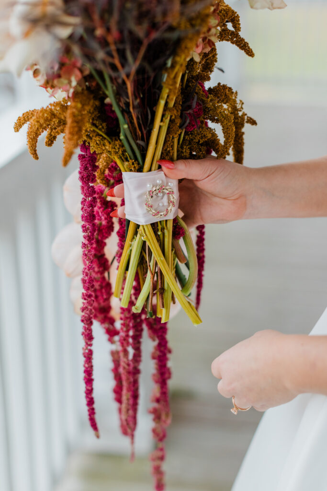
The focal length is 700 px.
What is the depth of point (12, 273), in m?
1.074
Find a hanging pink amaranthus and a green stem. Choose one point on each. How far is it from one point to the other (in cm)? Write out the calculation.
Hanging pink amaranthus: pixel (88, 270), depth ≈ 82.6 cm
Green stem: pixel (170, 265), depth ≈ 84.2 cm
Offset across the image ≈ 9.7 cm
Depth offset = 84.2 − 82.6 = 1.6 cm
Straight-line distance = √(offset across the image² + depth offset²) = √(9.7² + 1.6²) = 9.8 cm
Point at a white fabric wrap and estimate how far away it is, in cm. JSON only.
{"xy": [139, 198], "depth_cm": 78.9}
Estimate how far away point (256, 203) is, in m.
0.988
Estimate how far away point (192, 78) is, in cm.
79.5
